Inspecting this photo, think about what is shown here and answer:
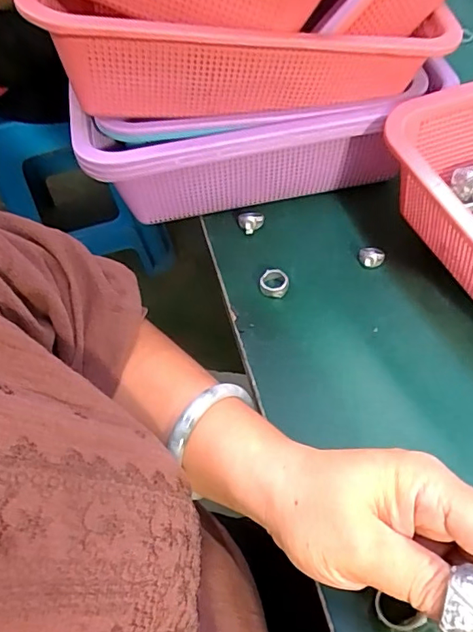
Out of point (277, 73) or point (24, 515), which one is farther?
point (277, 73)

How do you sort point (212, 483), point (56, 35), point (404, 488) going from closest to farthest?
point (404, 488) → point (212, 483) → point (56, 35)

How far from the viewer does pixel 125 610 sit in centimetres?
17.7

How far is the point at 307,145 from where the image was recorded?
1.263ft

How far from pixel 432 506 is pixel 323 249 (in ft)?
0.90

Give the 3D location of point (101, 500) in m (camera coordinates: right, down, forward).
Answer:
(-0.053, 0.072, 0.189)

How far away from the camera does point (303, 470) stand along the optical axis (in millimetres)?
212

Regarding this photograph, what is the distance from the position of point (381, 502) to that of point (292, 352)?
18.0 cm

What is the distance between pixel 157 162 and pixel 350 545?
0.29 metres

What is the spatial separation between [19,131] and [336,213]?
86.4 centimetres

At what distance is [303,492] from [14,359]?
0.13 m

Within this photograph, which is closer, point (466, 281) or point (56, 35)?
point (56, 35)

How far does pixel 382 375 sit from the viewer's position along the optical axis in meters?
0.35

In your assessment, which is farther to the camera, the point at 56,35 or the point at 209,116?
the point at 209,116

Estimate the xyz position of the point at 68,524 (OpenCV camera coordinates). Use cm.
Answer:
(-6.2, 7.7, 17.6)

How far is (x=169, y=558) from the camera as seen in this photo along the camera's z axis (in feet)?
0.66

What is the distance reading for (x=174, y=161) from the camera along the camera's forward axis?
1.228ft

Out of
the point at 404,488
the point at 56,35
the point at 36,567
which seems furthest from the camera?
the point at 56,35

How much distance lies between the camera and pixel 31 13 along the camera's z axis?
12.13 inches

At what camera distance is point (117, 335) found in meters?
0.28

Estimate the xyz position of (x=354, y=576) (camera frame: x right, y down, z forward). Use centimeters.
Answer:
(4.7, 10.3, 18.9)

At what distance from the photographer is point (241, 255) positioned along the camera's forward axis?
0.43 meters

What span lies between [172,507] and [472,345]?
254 millimetres
